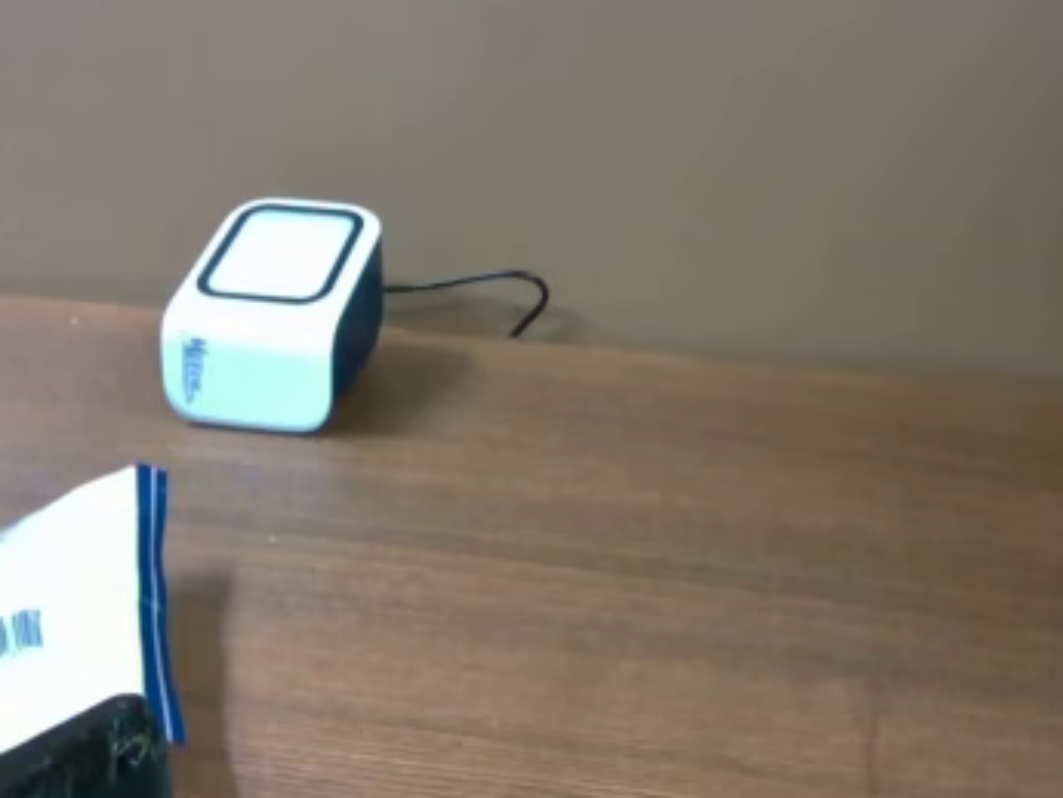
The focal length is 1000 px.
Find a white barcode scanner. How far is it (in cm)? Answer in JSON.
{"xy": [272, 318], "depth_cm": 49.3}
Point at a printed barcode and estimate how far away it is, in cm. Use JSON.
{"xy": [13, 633], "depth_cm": 30.2}
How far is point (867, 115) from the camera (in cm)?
56.9
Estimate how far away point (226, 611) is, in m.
0.384
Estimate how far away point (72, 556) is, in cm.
34.4
